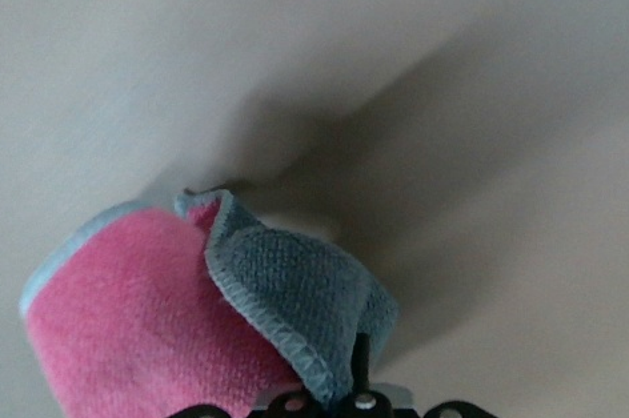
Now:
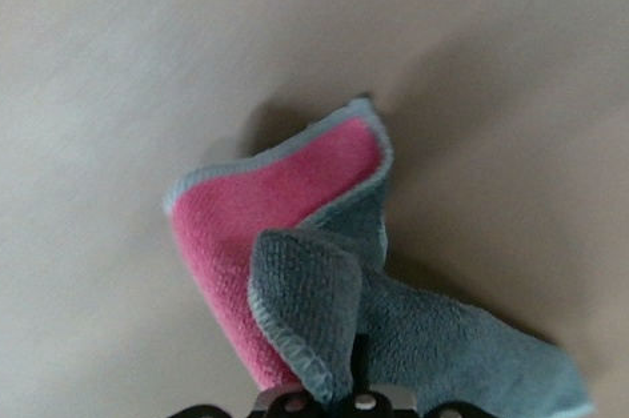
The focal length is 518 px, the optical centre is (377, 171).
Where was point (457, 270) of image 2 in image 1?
hidden
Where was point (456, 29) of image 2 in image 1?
[308, 95]
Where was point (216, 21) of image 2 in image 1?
[96, 92]
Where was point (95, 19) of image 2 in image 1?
out of view
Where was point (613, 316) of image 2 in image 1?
[502, 361]
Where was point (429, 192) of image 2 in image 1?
hidden
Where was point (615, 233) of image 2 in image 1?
[487, 280]
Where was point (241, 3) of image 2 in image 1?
[116, 75]
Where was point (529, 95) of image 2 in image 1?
[384, 152]
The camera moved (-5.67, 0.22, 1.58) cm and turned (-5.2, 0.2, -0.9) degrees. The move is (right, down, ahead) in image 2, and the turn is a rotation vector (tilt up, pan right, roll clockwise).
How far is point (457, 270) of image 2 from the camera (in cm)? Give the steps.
In image 1: hidden, so can't triangulate
Estimated depth ≈ 24.8 cm
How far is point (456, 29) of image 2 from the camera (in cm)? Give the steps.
In image 1: (308, 95)
Lens distortion: small
With the camera's turn undone = (308, 95) rotated by (5.2, -0.2, 0.9) degrees = (307, 45)
Shift in x = 307 - 456 = -149 px
Pixels from centre = 307 - 377 = -70 px
Depth = (focal length × move right - pixels from centre × move ahead) / shift = (518 × (-5.67) - (-70) × 1.58) / (-149) = (-2937.06 - (-110.6)) / (-149) = -2826.46 / (-149) = 19.0 cm
